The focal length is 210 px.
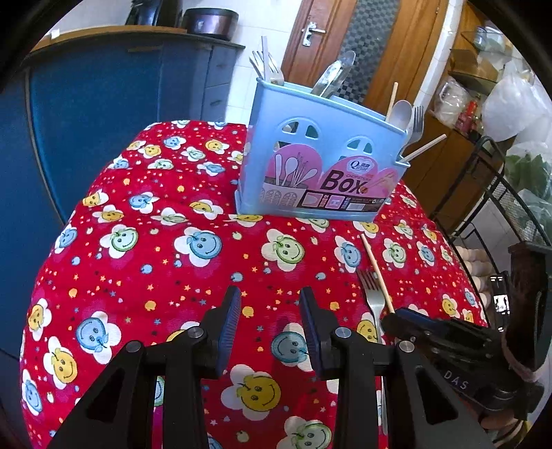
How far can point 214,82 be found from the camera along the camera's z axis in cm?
88.5

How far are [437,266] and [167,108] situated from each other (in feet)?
2.98

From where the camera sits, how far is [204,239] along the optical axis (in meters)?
0.17

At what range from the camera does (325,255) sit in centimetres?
20.1

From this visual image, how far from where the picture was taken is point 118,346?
10.4 centimetres

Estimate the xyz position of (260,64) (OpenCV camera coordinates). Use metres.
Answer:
(-0.009, -0.143, 0.134)

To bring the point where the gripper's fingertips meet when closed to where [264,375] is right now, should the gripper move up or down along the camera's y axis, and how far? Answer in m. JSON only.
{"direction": "down", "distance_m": 0.058}

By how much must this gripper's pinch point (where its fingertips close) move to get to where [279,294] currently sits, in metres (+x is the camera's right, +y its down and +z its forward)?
(0.007, 0.012, 0.041)

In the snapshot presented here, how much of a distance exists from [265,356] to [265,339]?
0.01m

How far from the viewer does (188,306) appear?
142 millimetres

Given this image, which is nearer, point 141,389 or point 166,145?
point 141,389

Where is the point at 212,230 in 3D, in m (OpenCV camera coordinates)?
(-0.053, -0.005, 0.184)

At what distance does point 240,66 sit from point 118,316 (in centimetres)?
145.5

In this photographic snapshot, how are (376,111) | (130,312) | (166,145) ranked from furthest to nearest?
(376,111)
(166,145)
(130,312)

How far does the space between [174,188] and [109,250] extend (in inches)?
4.62

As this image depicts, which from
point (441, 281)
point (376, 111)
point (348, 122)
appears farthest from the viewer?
point (376, 111)

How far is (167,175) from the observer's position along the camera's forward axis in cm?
24.0

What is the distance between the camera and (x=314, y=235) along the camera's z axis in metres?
0.21

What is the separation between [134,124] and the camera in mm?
493

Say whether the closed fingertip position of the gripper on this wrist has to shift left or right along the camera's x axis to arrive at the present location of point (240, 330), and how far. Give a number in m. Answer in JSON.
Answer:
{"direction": "left", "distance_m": 0.022}

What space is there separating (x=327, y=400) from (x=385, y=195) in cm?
23.3

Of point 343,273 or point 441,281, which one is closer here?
point 343,273

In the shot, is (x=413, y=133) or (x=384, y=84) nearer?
(x=413, y=133)

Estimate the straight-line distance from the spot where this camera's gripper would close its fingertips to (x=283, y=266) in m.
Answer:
0.06

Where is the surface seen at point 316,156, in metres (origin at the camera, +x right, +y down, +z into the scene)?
(0.039, -0.070, 0.175)

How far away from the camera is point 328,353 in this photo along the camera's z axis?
0.07 m

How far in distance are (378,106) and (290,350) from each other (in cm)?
145.8
